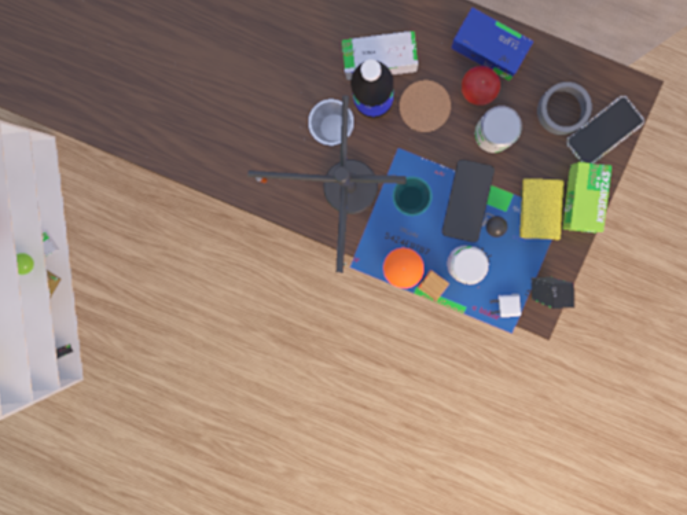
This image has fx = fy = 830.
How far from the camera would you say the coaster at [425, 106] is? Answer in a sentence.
Relative to the camera, the coaster at [425, 106] sits at a depth of 1.6 meters.

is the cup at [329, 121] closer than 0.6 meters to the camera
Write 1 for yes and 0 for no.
0

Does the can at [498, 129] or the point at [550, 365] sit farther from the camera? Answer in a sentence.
Between the can at [498, 129] and the point at [550, 365], the one lying at greater depth is the point at [550, 365].

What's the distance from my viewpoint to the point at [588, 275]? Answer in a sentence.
The camera sees the point at [588, 275] at a depth of 2.4 meters.

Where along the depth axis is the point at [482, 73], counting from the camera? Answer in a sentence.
The point at [482, 73] sits 1.6 meters from the camera.

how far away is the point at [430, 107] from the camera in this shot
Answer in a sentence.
Seen from the camera, the point at [430, 107] lies at a depth of 1.6 meters.

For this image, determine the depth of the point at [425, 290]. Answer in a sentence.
The depth of the point at [425, 290] is 1.6 meters.

